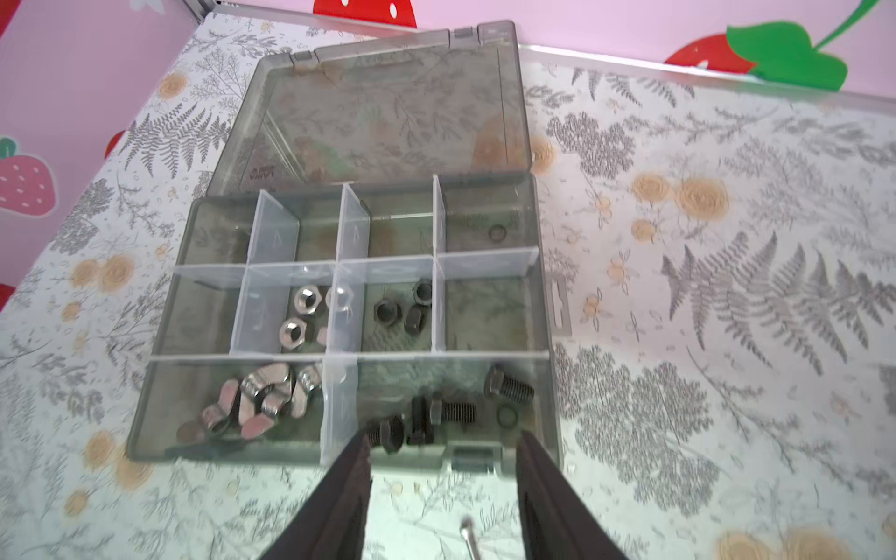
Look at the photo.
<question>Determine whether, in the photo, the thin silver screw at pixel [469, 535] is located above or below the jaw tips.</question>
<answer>Below</answer>
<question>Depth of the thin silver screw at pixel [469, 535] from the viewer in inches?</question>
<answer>8.6 in</answer>
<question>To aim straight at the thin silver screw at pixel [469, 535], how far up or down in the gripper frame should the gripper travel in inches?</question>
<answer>Down: 6.4 in</answer>
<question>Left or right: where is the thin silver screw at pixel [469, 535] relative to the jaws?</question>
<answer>Right</answer>
